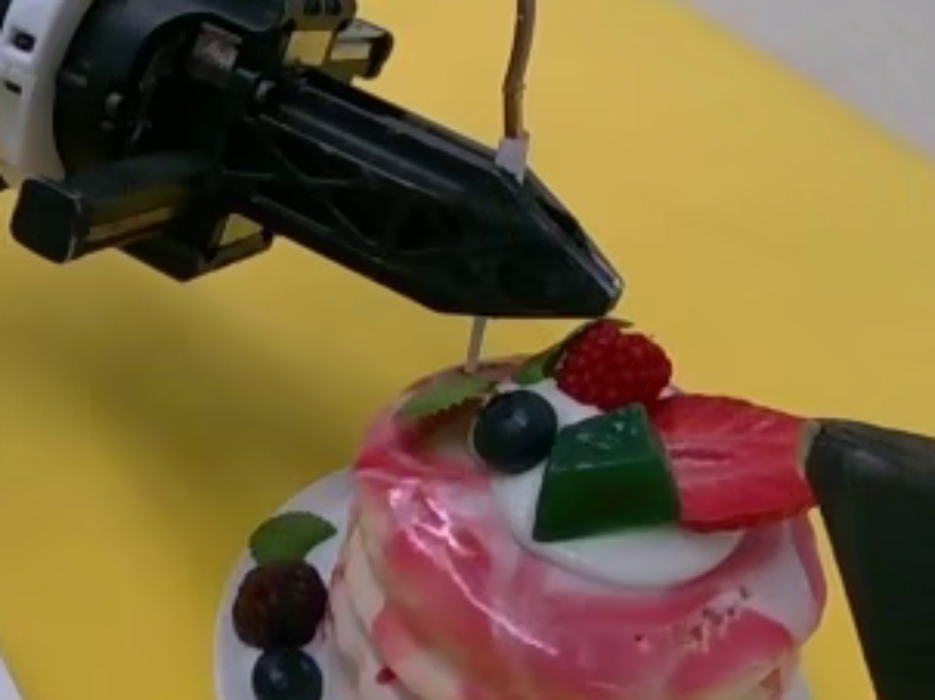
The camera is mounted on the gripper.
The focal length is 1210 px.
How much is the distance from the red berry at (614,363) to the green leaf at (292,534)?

8.9 cm.

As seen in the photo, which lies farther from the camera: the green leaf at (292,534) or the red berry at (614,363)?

The green leaf.

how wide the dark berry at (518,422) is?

1.4 cm.

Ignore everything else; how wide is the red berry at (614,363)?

1.8 cm.

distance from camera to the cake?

19.4 cm.

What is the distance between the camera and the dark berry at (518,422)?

20.5 cm.

